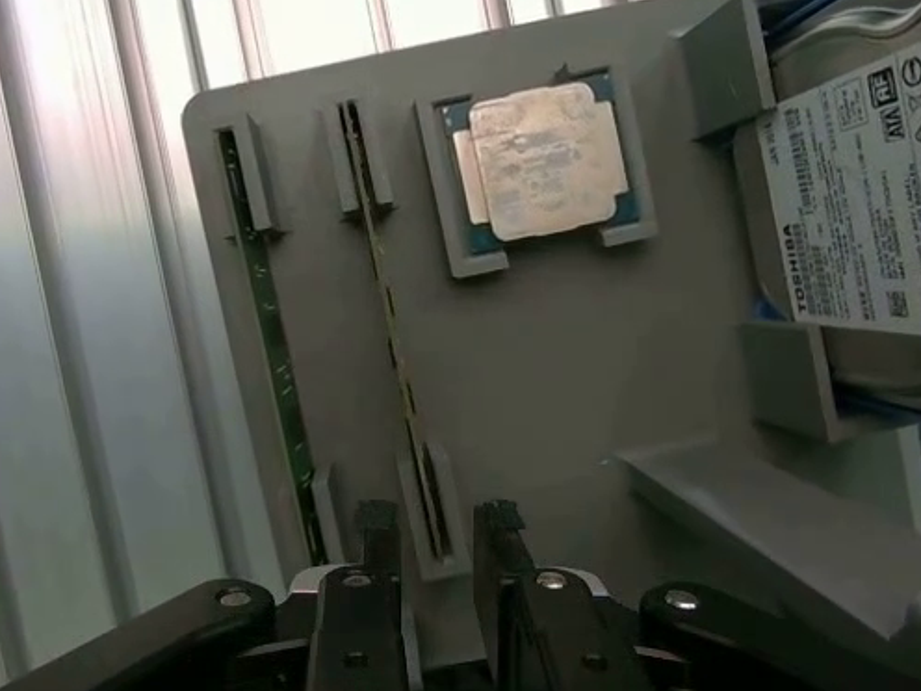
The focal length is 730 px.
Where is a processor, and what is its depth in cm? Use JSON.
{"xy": [543, 171], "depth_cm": 22.0}
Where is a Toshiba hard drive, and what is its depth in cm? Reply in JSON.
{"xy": [886, 181], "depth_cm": 16.4}
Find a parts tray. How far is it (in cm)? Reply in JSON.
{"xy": [570, 385], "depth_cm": 23.4}
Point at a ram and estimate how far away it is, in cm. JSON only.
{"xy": [389, 312], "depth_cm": 22.6}
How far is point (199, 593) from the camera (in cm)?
10.2
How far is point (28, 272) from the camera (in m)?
0.239
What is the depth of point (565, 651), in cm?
8.6
